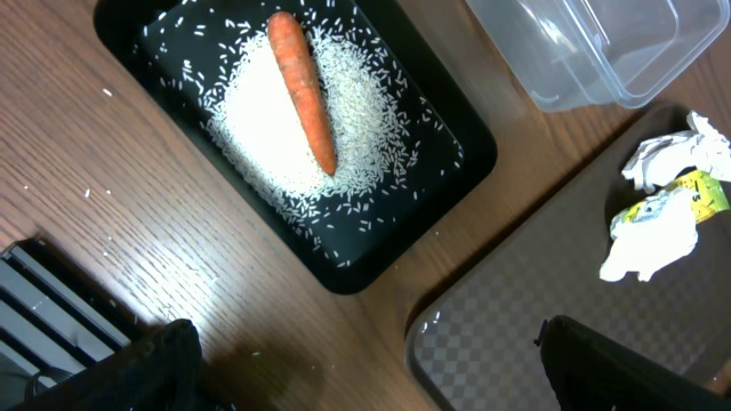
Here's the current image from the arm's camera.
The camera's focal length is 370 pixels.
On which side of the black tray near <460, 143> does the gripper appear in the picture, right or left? left
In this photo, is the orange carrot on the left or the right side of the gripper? left
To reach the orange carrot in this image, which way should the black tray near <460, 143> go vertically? up
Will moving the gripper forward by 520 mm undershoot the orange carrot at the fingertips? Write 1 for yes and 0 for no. 0
